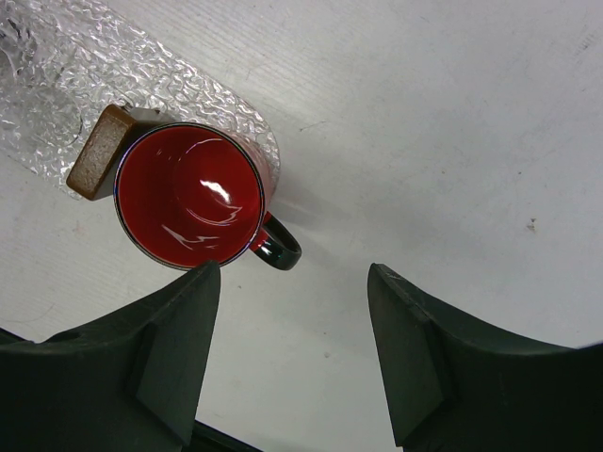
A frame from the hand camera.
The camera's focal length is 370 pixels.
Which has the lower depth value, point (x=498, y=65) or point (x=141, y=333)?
I'd say point (x=141, y=333).

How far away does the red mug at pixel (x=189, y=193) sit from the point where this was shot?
The red mug at pixel (x=189, y=193) sits about 29.1 cm away.

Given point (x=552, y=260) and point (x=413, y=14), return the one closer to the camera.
Point (x=413, y=14) is in front.

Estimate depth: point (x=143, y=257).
It's roughly 31.9 cm from the lens.

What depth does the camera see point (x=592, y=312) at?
Somewhere near 32.4 cm.

